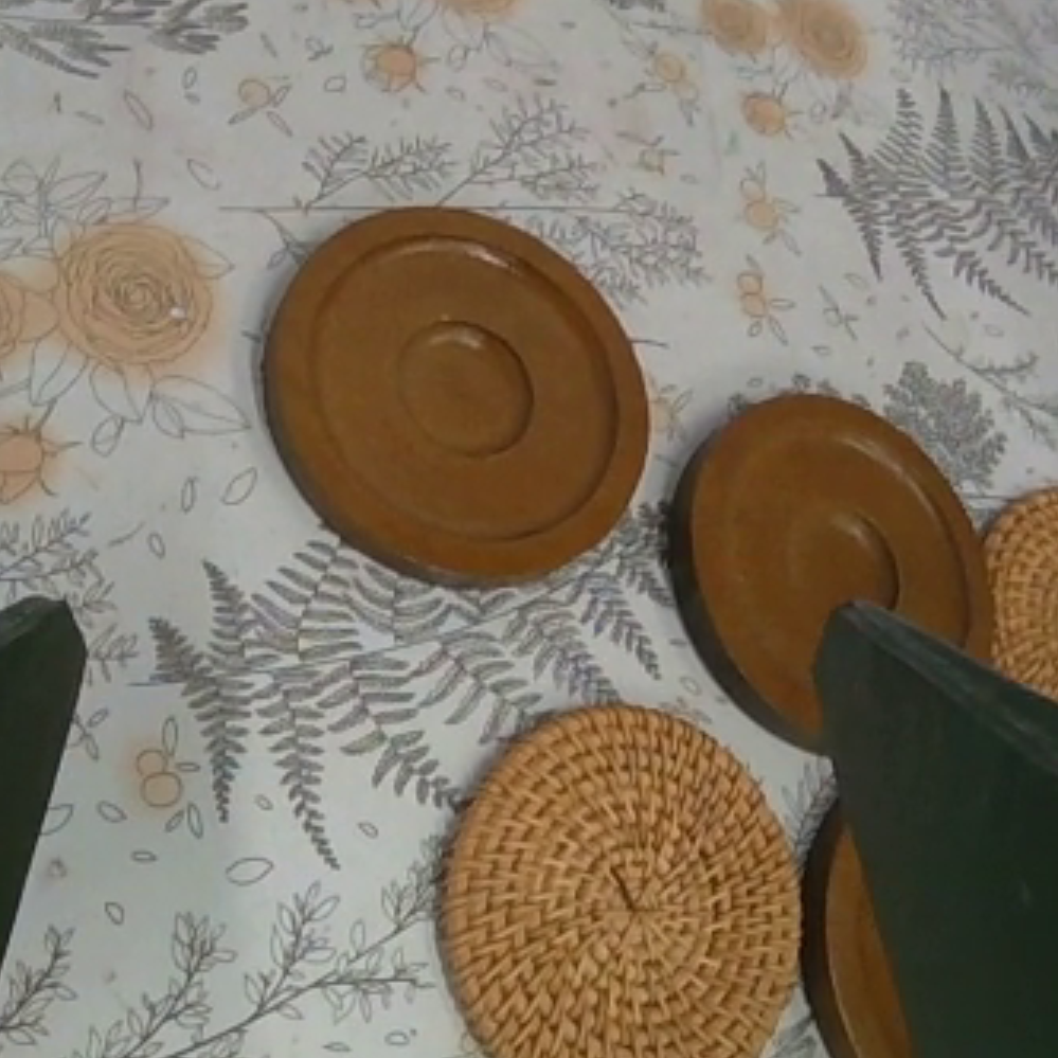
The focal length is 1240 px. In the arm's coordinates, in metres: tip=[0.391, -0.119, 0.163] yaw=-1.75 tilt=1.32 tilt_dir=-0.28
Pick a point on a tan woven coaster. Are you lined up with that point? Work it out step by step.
Tan woven coaster: at (617, 916)
Where the gripper would land if lowered vertically: (186, 811)
Error right in the image ≈ 0.106 m
Error up in the image ≈ -0.019 m
Image right, in the arm's axes = (cos(yaw), sin(yaw)) = (cos(-1.75), sin(-1.75)) = (-0.178, -0.984)
Image up, in the arm's axes = (-sin(yaw), cos(yaw)) = (0.984, -0.178)
Move = error right * image right + error up * image up = 0.106 * (-0.178, -0.984) + (-0.019) * (0.984, -0.178) = (-0.038, -0.101) m
New position = tip + move = (0.391, -0.119) + (-0.038, -0.101) = (0.353, -0.220) m
Length of the move = sqrt((-0.038)^2 + (-0.101)^2) = 0.108 m
Lined up (within 0.02 m)? 0.108 >= 0.02, so no
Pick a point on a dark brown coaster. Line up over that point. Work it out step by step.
Dark brown coaster: at (853, 992)
Where the gripper would land if lowered vertically: (186, 811)
Error right in the image ≈ 0.171 m
Error up in the image ≈ -0.036 m
Image right, in the arm's axes = (cos(yaw), sin(yaw)) = (cos(-1.75), sin(-1.75)) = (-0.178, -0.984)
Image up, in the arm's axes = (-sin(yaw), cos(yaw)) = (0.984, -0.178)
Move = error right * image right + error up * image up = 0.171 * (-0.178, -0.984) + (-0.036) * (0.984, -0.178) = (-0.066, -0.162) m
New position = tip + move = (0.391, -0.119) + (-0.066, -0.162) = (0.325, -0.281) m
Length of the move = sqrt((-0.066)^2 + (-0.162)^2) = 0.175 m
Lined up to begin with (within 0.02 m)? 0.175 >= 0.02, so no
